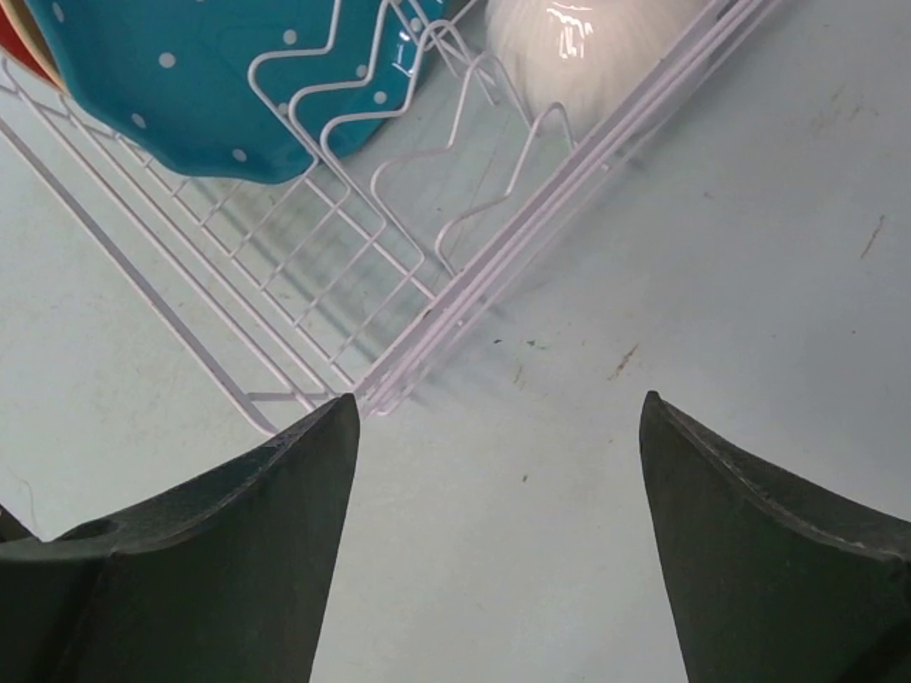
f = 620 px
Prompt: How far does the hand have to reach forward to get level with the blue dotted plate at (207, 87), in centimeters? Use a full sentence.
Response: The along-axis distance from the fingertips to the blue dotted plate at (207, 87) works out to 19.5 centimeters.

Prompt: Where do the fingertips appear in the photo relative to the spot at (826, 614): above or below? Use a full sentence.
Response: The fingertips appear above the spot at (826, 614) in the photo.

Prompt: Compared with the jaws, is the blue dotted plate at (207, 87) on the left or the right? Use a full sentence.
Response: Horizontally, the blue dotted plate at (207, 87) is offset from the gripper to the left.

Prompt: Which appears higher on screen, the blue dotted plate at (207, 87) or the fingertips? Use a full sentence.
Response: In the camera image, the blue dotted plate at (207, 87) appears higher than the fingertips.

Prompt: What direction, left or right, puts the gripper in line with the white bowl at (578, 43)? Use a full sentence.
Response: Aligning the TCP with the white bowl at (578, 43) requires a shift to the right.

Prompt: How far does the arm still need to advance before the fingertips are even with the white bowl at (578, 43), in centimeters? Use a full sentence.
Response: Looking down the gripper's axis, the fingertips are behind the white bowl at (578, 43) by 19.4 centimeters.

